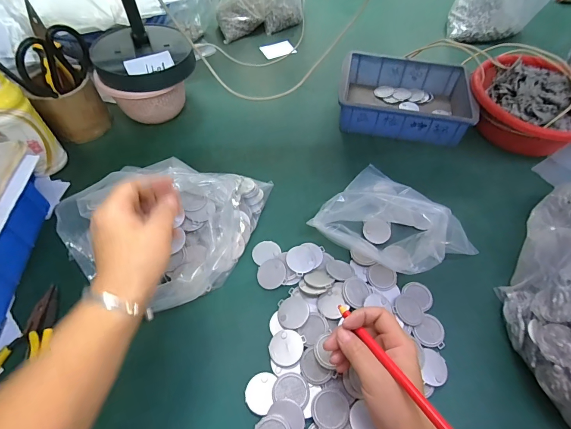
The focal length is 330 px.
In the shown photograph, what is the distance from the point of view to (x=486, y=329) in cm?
40.7

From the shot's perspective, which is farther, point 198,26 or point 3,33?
point 198,26

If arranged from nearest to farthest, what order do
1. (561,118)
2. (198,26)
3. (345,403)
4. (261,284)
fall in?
(345,403), (261,284), (561,118), (198,26)

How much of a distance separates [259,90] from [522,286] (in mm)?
619

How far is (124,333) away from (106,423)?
0.574 ft

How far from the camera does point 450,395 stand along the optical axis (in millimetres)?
362

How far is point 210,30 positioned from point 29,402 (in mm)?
812

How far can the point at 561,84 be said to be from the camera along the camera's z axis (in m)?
0.521

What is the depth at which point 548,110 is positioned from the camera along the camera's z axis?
50.8 cm

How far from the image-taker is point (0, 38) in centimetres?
54.4

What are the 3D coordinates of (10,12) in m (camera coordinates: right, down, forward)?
(-0.451, -0.333, 0.569)

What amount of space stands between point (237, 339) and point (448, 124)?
48.3 centimetres

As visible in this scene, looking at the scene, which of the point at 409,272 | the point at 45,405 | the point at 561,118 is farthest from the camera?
the point at 561,118

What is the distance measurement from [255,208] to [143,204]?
196 millimetres

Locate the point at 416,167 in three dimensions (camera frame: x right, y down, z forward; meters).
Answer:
(0.236, -0.085, 0.573)

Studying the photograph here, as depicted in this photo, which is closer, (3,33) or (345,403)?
(345,403)

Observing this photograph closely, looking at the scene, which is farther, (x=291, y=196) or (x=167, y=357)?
(x=291, y=196)

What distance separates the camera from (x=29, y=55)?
1.877 ft

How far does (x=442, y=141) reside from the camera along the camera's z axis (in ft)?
1.906

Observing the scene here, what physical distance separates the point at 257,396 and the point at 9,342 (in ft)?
0.995

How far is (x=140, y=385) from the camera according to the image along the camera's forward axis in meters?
0.391

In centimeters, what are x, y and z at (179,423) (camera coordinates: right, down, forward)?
(-11.4, 22.7, 36.5)

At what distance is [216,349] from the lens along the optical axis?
0.404 metres
